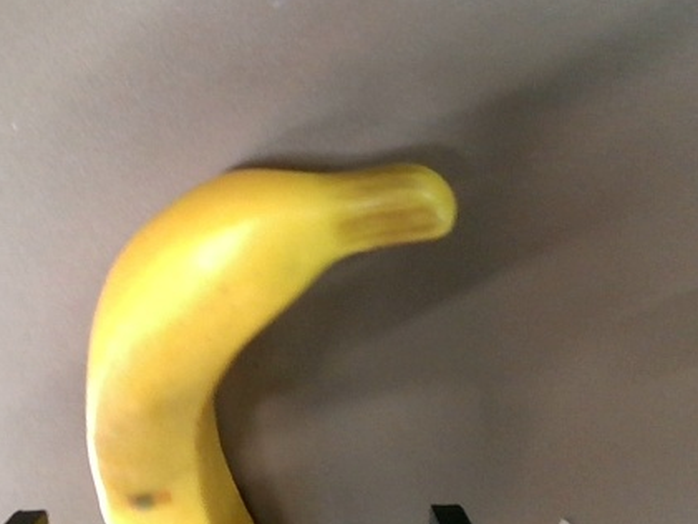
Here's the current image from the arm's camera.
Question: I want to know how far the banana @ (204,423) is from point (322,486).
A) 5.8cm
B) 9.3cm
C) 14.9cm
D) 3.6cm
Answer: A

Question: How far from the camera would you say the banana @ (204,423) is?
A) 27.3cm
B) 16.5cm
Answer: B

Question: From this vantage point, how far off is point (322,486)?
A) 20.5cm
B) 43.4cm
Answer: A

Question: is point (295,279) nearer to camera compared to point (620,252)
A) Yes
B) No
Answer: A

